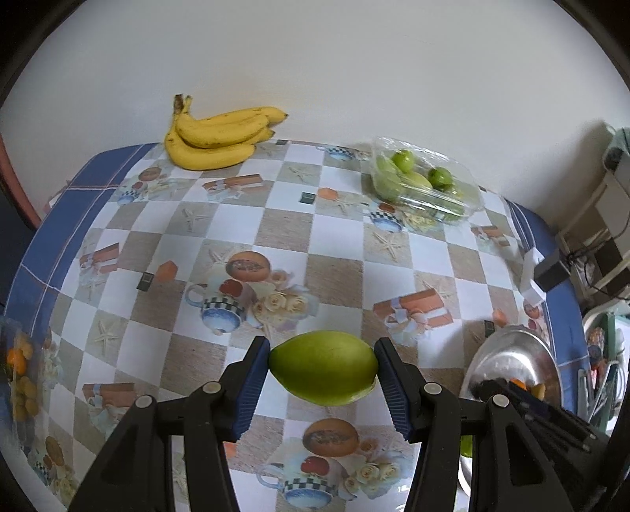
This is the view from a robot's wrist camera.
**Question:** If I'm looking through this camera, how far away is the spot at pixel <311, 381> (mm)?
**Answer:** 104 millimetres

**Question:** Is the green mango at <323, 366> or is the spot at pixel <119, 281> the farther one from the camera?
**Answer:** the spot at pixel <119, 281>

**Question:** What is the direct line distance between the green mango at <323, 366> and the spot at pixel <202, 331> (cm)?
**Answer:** 17.0 centimetres

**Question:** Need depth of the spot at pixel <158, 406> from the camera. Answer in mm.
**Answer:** 64 millimetres

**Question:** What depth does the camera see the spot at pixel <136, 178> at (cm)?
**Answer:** 32.2 centimetres

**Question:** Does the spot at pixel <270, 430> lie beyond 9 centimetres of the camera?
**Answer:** yes

